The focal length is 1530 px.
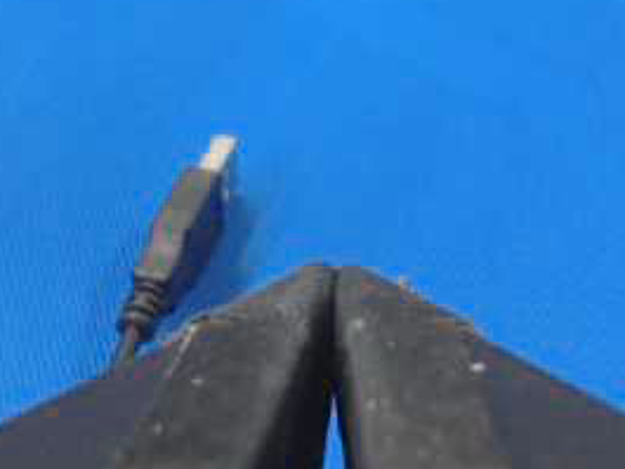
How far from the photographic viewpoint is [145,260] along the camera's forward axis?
271mm

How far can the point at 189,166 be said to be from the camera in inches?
11.27

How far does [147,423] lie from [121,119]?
0.220m

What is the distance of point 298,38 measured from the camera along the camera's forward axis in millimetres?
337

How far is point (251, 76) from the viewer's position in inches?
12.86

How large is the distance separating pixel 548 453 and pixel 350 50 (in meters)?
0.255

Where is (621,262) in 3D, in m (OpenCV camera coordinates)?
(0.063, 0.006, 0.309)

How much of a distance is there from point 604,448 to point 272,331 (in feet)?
0.126

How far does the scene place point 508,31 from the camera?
35.2cm

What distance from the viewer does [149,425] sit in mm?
95

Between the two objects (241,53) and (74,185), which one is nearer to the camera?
(74,185)

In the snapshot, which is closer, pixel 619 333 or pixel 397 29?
pixel 619 333

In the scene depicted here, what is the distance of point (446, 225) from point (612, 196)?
39mm

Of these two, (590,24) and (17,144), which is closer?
(17,144)

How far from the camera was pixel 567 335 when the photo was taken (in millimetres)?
293

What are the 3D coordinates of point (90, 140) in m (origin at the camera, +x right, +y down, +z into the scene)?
(-0.044, -0.019, 0.305)

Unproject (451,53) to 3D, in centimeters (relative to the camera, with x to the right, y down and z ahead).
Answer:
(3.1, -4.1, 34.3)

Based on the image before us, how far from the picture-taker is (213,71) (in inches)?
12.82

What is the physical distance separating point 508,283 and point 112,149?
0.271 feet

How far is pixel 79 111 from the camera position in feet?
1.017

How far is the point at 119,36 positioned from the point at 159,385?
230 millimetres
